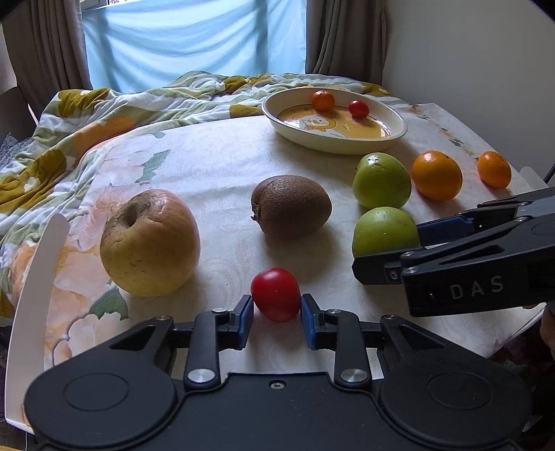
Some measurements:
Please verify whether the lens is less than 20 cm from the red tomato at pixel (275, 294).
Yes
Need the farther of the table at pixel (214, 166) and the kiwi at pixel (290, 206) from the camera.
The table
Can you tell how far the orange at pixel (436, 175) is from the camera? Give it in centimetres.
21.1 cm
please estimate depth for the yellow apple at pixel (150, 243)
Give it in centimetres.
12.9 cm
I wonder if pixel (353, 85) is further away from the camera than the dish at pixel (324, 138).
Yes
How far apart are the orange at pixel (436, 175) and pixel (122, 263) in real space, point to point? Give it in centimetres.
26.6 cm
